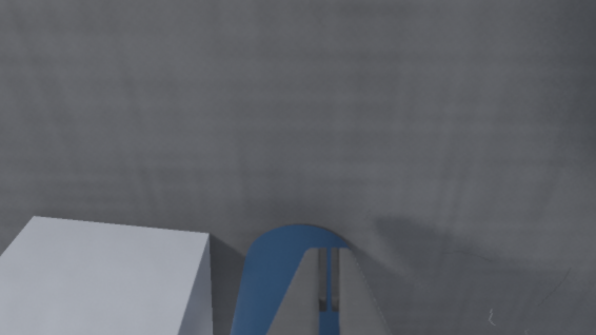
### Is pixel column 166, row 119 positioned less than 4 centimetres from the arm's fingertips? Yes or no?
No

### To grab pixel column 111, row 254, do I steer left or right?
Left

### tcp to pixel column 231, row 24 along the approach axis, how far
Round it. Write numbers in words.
Three centimetres

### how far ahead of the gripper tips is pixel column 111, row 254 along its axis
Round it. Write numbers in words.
Two centimetres

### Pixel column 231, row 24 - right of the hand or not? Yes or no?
No

